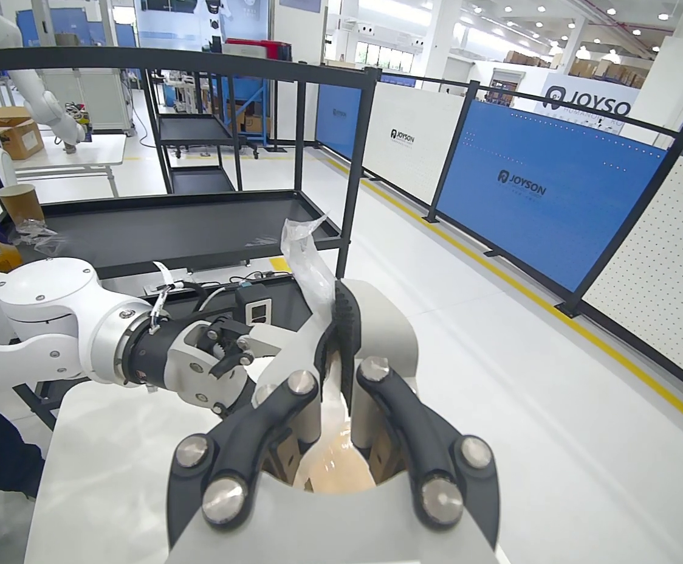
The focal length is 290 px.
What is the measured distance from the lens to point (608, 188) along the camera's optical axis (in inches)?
62.40

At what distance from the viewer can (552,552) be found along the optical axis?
0.844m

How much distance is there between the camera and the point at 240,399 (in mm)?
275

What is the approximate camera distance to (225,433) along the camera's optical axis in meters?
0.073

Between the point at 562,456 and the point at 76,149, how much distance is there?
9.287 feet

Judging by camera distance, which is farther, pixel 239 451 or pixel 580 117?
pixel 580 117

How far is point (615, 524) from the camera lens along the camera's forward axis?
91.8 centimetres

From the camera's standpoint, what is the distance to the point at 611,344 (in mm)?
1699

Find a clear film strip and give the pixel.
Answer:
(306,252)

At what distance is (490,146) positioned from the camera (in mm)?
2129

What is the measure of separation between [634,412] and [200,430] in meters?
1.890

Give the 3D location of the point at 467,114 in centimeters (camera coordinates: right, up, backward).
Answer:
(96.2, 128.3, -222.0)

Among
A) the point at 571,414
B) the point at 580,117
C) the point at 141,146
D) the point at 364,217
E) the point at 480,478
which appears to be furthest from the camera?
the point at 141,146

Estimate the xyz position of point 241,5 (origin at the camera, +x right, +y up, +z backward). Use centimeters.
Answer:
(-112.4, 307.3, -311.6)

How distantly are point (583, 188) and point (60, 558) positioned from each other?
242.5 cm

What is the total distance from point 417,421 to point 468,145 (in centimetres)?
264.2

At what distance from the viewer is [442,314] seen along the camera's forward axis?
66.95 inches

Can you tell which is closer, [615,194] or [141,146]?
[615,194]
